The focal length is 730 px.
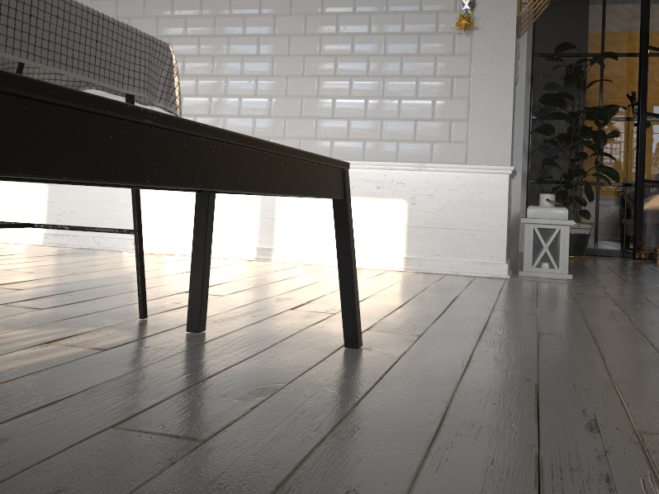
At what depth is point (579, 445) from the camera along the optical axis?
116 cm

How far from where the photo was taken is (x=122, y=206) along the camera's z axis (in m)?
4.52

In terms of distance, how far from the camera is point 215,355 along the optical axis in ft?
5.54

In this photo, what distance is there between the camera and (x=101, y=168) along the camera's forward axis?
777 mm

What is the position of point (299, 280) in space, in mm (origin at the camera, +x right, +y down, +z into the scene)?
(-135, 148, 3330)

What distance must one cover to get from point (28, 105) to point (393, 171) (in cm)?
345

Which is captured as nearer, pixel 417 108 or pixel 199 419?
pixel 199 419

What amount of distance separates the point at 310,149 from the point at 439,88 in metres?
0.81

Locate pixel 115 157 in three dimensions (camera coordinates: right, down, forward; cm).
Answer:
(-23, -10, 80)

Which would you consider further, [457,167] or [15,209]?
[15,209]

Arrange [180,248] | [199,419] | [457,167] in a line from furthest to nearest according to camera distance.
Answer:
[180,248]
[457,167]
[199,419]

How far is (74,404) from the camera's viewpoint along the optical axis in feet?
4.16

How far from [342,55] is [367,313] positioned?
2.11 metres

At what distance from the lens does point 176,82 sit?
202 cm

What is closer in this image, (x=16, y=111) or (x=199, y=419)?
(x=16, y=111)

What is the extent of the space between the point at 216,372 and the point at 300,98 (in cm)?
286

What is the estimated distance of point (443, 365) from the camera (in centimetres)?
169

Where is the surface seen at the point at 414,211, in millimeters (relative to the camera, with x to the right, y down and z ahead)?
(468, -194, 4027)

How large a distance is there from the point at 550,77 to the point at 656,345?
484 cm

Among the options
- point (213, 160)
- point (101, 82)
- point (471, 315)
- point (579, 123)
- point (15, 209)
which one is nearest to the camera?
point (213, 160)

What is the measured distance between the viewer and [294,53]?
4.15 meters

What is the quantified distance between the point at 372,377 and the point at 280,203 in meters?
2.77

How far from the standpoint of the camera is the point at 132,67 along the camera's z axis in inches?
73.2
